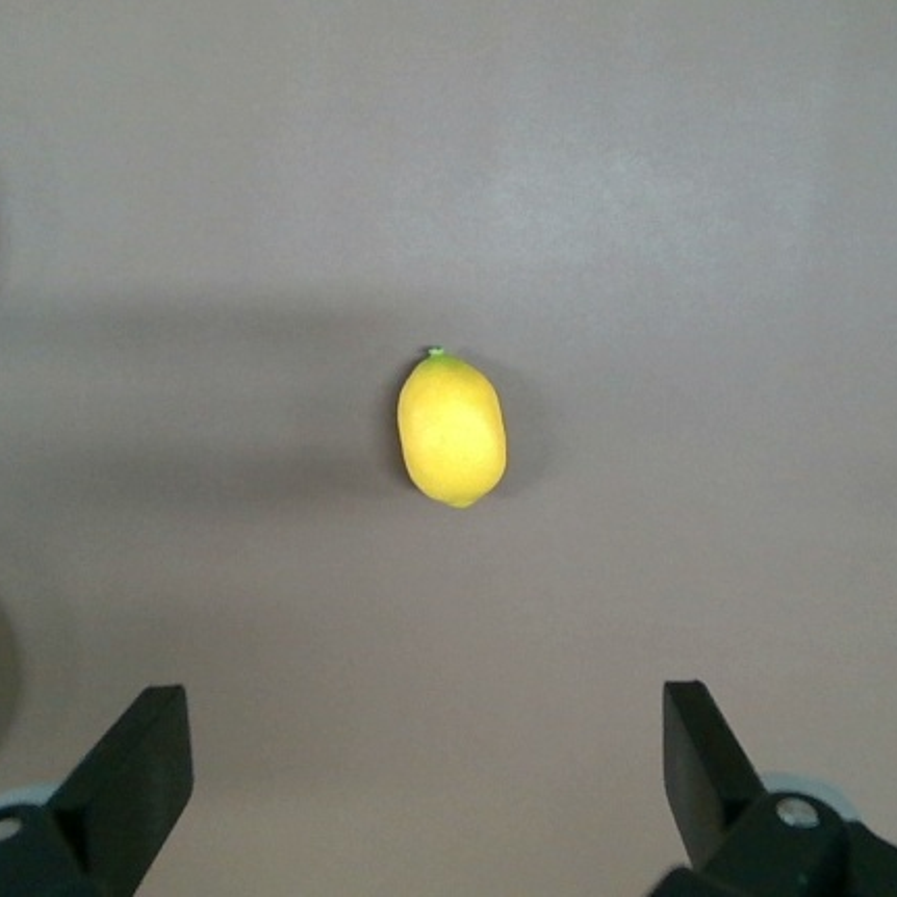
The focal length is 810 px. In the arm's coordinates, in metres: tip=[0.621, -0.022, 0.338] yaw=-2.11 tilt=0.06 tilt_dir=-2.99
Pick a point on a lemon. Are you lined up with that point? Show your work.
Lemon: at (450, 423)
Going straight down, the gripper lands at: (438, 429)
Offset right in the picture ~ 0.007 m
Offset up in the picture ~ 0.003 m
Picture right, in the arm's axes = (cos(yaw), sin(yaw)) = (cos(-2.11), sin(-2.11)) = (-0.513, -0.858)
Picture up, in the arm's axes = (-sin(yaw), cos(yaw)) = (0.858, -0.513)
Move = offset right * picture right + offset up * picture up = 0.007 * (-0.513, -0.858) + 0.003 * (0.858, -0.513) = (-0.001, -0.008) m
Target = tip + move = (0.621, -0.022) + (-0.001, -0.008) = (0.620, -0.030) m
Distance to move = sqrt((-0.001)**2 + (-0.008)**2) = 0.008 m
Lined up (within 0.02 m)? 0.008 < 0.02, so yes
